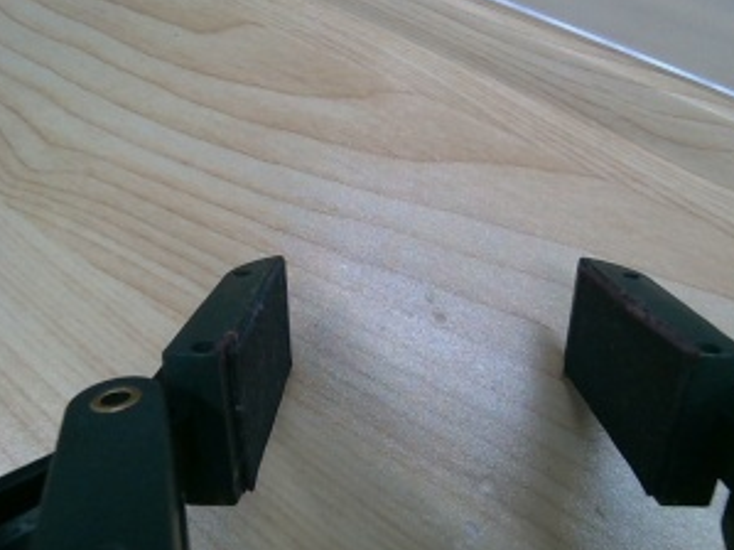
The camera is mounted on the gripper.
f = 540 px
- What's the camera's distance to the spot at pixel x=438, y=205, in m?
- 0.133 meters.
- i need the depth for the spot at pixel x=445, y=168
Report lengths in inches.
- 5.5 inches.
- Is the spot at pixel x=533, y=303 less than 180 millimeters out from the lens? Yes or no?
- Yes.
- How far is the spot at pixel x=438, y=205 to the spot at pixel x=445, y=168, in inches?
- 0.5 inches.
